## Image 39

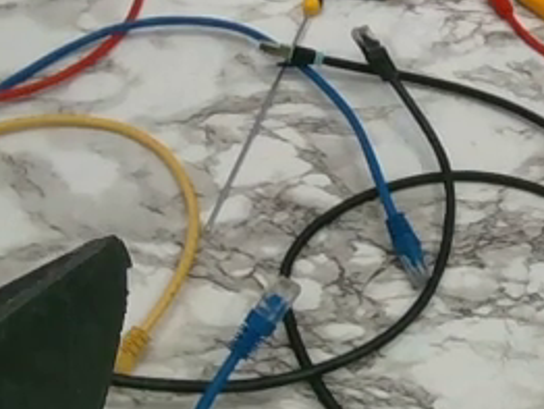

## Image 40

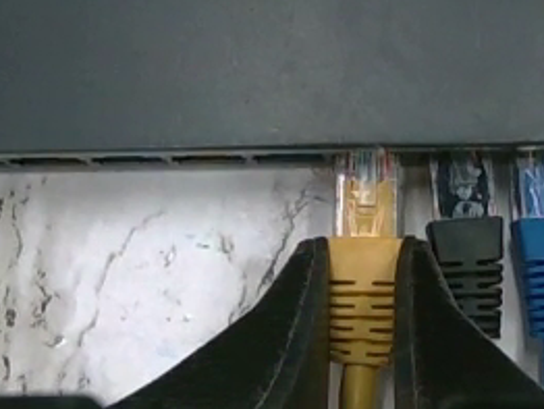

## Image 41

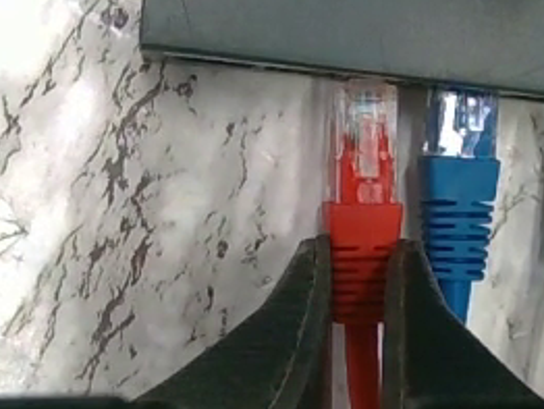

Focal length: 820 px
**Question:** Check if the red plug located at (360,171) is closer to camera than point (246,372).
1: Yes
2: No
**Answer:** 2

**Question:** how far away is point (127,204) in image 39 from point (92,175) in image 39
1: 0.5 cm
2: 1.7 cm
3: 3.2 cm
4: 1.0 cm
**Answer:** 3

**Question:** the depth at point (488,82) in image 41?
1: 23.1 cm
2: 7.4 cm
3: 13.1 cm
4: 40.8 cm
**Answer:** 3

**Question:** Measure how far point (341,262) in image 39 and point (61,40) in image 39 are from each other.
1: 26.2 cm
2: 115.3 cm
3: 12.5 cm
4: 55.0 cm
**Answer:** 1

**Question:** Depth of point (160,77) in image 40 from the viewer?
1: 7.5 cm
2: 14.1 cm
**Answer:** 2

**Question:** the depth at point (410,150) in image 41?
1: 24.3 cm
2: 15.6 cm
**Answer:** 2

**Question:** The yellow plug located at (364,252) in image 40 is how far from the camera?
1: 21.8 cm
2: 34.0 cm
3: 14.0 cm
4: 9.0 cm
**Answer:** 3

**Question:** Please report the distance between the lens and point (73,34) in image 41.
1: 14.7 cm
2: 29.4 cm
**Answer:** 1

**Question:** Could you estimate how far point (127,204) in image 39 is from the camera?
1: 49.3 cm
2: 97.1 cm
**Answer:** 1

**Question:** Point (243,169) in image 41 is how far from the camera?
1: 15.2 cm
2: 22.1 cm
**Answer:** 1

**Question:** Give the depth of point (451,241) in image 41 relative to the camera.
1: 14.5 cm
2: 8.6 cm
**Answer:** 1

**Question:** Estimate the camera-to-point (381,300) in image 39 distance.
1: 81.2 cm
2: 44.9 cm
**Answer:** 2

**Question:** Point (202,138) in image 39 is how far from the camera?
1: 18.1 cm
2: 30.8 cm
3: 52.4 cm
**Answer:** 3

